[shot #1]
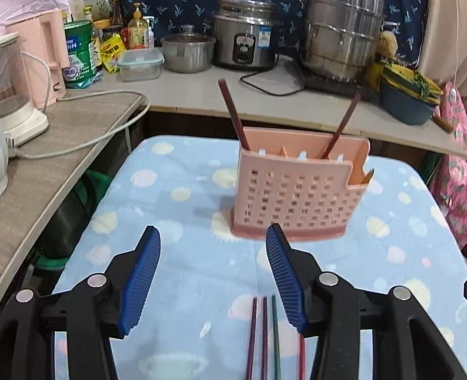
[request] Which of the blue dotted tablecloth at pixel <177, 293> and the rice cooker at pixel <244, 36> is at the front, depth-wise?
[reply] The blue dotted tablecloth.
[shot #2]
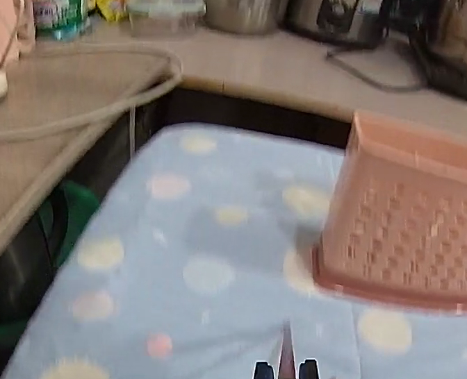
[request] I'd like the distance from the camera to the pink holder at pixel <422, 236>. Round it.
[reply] About 32 cm.
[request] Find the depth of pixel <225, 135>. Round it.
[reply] About 58 cm.
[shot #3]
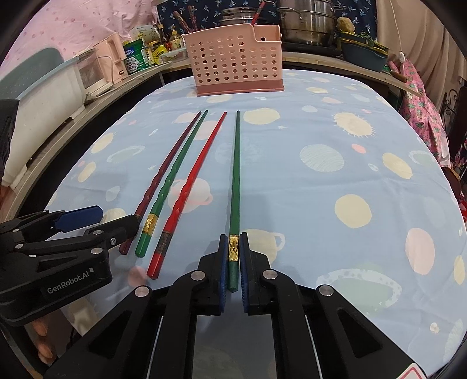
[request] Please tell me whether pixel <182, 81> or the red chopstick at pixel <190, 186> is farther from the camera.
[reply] Pixel <182, 81>.
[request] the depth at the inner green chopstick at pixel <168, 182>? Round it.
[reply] About 18 cm.
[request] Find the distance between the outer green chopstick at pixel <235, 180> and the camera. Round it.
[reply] About 17 cm.
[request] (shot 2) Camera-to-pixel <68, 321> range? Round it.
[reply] About 31 cm.
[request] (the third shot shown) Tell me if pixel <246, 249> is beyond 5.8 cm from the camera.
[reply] Yep.
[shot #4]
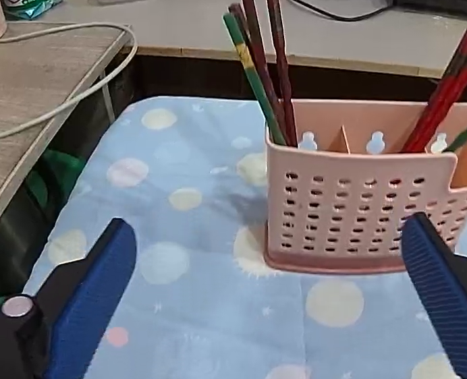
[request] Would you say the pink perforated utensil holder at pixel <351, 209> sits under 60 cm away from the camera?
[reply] Yep.
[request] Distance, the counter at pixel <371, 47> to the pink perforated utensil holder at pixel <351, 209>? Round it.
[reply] About 39 cm.
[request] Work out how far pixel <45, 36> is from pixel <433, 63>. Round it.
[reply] About 62 cm.
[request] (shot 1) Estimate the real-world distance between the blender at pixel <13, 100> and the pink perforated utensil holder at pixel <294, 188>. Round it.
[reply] About 62 cm.
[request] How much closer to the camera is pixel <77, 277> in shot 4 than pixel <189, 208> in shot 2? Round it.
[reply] 36 cm.
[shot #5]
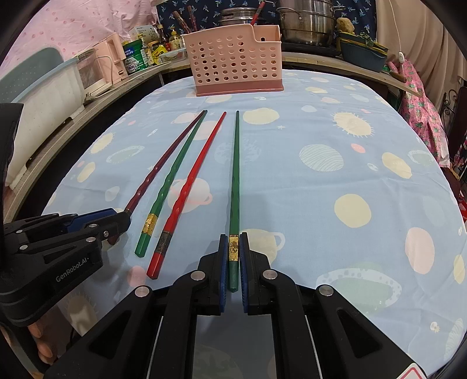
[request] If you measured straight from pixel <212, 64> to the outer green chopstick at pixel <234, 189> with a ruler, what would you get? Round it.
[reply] About 28 cm.
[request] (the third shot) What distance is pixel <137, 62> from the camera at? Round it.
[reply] About 63 cm.
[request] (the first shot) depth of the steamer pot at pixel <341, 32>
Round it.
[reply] About 62 cm.
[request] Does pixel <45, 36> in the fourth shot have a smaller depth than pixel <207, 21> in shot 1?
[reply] Yep.
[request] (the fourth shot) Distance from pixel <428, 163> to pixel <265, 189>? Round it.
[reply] About 21 cm.
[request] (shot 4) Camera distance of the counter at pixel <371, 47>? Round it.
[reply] About 59 cm.
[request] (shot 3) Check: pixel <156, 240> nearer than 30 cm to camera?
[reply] Yep.
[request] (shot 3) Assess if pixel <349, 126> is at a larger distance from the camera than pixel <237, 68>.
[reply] Nope.
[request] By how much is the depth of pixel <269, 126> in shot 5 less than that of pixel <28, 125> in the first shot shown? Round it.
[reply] 18 cm.
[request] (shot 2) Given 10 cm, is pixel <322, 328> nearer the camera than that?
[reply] Nope.
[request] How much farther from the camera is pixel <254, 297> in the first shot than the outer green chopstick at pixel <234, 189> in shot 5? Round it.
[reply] 15 cm.
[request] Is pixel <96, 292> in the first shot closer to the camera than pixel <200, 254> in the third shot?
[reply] Yep.
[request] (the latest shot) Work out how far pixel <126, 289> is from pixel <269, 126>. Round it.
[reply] About 24 cm.
